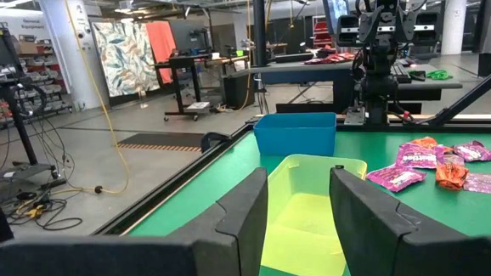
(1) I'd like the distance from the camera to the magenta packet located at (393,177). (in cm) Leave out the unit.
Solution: 47.9
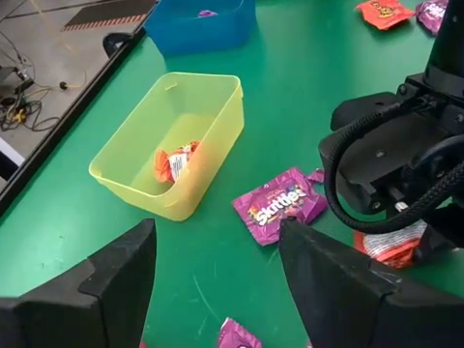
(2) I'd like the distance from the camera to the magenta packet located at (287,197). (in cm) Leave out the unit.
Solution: 31.7
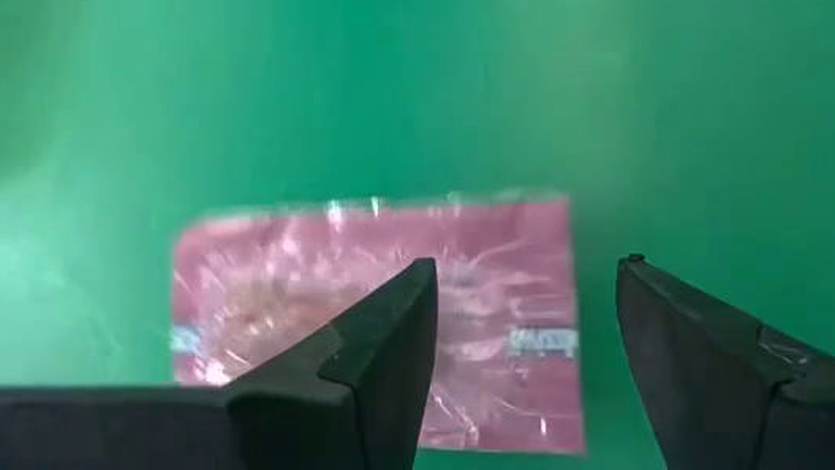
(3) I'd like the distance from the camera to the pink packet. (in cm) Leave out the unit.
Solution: 14.4
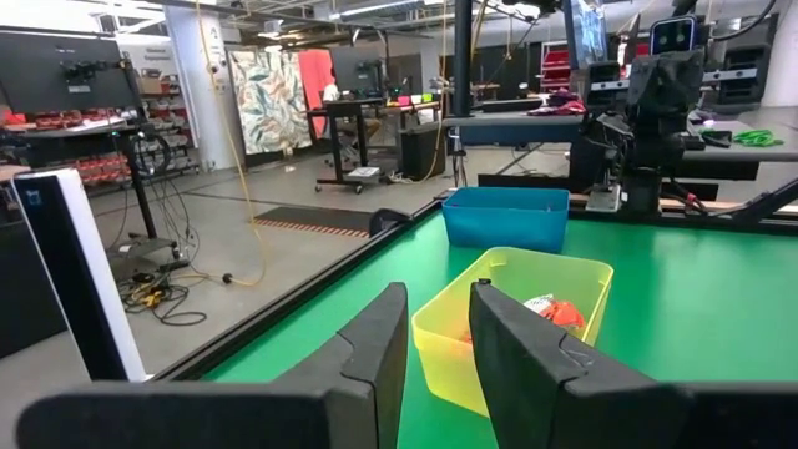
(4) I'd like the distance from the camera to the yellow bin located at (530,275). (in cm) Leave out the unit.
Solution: 43.5
